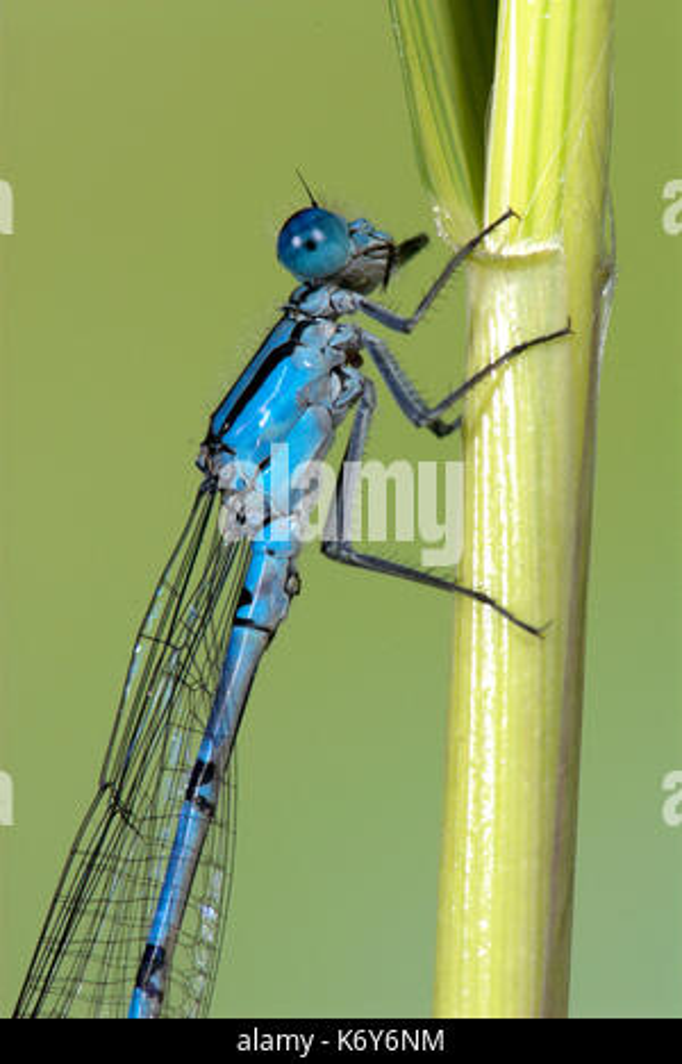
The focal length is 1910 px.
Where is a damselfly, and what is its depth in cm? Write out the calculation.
Pixel: (228, 630)
Opposite edges: (85, 1012), (378, 235)
Span in the image = √((378 − 85)² + (1012 − 235)²) = 830 px
Physical span ≈ 1.9 cm
Distance = focal length × physical span / span in the image = 1910 × 1.9 / 830 = 4.4 cm
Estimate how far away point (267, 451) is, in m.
0.04
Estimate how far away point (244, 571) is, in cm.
4.3
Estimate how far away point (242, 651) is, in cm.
4.3
